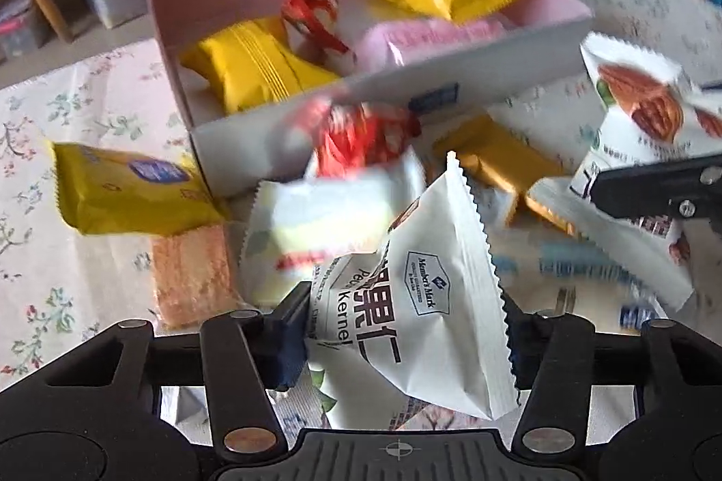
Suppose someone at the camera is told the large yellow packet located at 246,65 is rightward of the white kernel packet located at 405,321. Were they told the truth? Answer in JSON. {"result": "no"}
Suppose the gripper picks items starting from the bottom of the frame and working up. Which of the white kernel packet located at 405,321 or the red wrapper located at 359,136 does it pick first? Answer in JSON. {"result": "the white kernel packet"}
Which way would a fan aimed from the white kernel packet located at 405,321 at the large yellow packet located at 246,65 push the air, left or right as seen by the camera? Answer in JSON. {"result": "left"}
